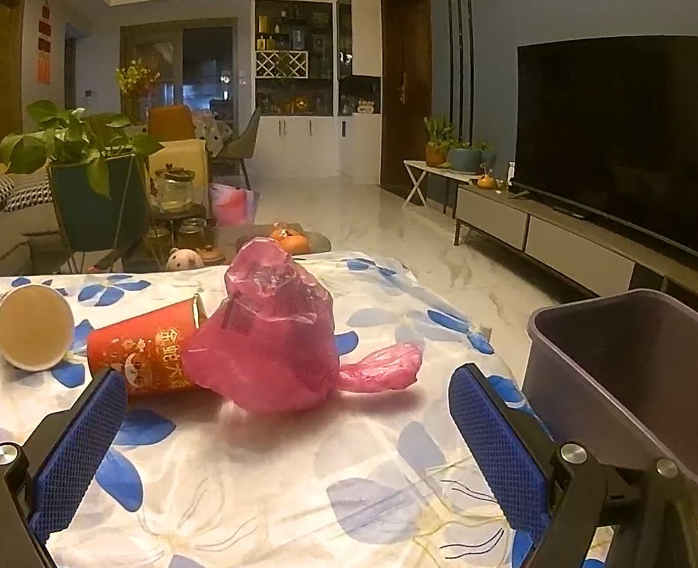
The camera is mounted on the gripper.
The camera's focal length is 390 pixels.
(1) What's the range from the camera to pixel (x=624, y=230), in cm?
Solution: 146.9 cm.
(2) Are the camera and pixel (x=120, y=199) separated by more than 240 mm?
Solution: Yes.
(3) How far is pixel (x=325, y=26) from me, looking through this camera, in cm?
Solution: 418.4 cm.
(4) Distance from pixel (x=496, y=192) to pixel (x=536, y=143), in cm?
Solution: 37.7 cm.
